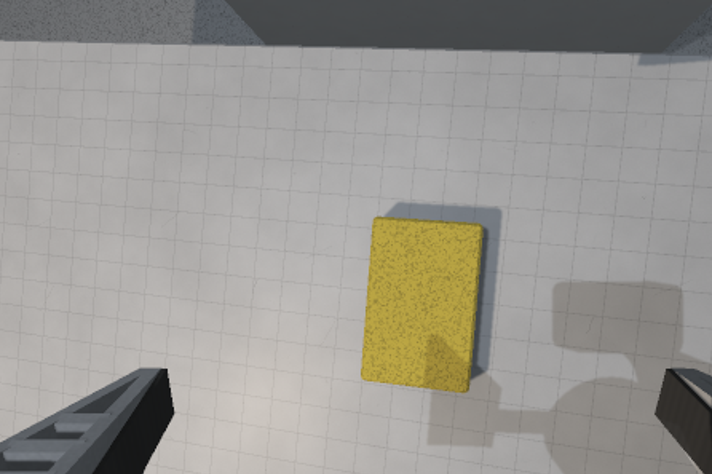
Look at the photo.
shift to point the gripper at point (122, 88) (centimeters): left 20; up 4
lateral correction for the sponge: right
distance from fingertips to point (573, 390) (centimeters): 29
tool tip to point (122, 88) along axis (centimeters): 34
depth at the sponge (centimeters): 34
